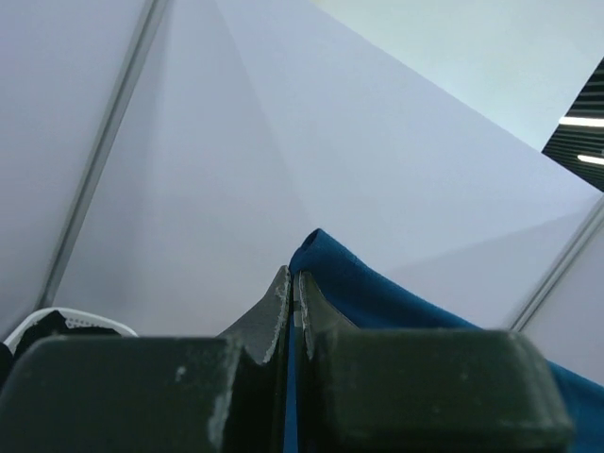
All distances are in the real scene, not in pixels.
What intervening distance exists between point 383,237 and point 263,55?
514mm

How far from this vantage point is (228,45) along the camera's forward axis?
2.490 ft

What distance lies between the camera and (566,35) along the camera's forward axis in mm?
1082

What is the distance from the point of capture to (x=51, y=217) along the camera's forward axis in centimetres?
69.9

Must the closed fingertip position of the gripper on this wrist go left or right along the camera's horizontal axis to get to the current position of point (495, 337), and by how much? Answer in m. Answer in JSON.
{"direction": "right", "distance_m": 0.021}

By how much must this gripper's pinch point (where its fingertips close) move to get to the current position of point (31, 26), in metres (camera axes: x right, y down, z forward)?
(-0.302, -0.246, 0.264)

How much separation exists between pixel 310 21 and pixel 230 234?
1.635 feet

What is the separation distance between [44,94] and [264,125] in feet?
1.382

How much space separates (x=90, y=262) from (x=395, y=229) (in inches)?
29.21

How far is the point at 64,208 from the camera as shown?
0.746 m

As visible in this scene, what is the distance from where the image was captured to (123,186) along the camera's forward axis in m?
0.812

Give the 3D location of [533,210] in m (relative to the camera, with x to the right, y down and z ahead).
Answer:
(0.626, -0.048, 0.997)

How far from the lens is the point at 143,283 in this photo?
888 mm

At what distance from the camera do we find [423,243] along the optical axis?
97.6 cm

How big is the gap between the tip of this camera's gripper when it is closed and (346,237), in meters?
0.794

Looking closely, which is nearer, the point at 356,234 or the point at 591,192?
the point at 356,234

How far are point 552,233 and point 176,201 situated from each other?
3.302ft

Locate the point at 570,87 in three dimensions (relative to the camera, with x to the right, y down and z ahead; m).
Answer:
(0.828, -0.437, 1.133)

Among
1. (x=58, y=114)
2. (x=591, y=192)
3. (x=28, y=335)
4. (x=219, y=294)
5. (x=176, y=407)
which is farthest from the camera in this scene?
(x=591, y=192)

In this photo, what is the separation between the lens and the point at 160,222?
850 millimetres

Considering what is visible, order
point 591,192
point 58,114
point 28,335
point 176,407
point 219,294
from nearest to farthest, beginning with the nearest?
point 176,407 < point 58,114 < point 28,335 < point 219,294 < point 591,192

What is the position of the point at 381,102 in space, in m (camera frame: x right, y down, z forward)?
(0.180, -0.288, 0.844)

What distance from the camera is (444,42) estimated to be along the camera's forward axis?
40.64 inches

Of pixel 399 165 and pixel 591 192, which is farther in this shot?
pixel 591 192

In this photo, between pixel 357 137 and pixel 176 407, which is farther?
pixel 357 137

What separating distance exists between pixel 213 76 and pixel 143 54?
14.1 cm

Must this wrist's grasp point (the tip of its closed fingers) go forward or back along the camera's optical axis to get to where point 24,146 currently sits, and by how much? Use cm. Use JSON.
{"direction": "forward", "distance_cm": 34.8}
